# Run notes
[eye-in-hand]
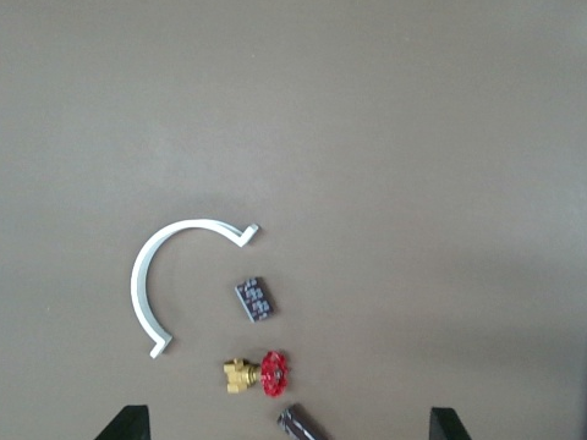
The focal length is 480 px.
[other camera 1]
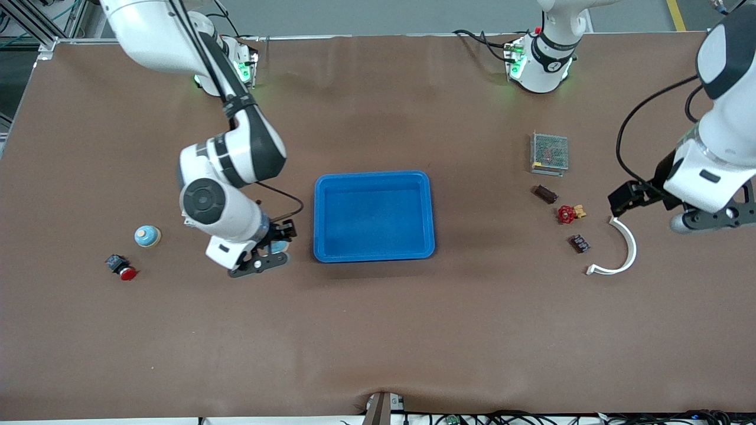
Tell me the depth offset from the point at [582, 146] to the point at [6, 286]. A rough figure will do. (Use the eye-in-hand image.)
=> 96 millimeters.
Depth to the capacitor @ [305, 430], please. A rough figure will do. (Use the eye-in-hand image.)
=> 541 millimeters.
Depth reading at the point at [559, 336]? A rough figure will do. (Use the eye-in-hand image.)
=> 521 millimeters.
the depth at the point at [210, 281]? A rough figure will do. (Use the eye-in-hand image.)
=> 577 millimeters.
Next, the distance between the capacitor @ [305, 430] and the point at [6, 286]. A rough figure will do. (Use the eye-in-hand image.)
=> 417 millimeters.
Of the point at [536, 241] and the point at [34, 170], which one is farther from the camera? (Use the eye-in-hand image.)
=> The point at [34, 170].
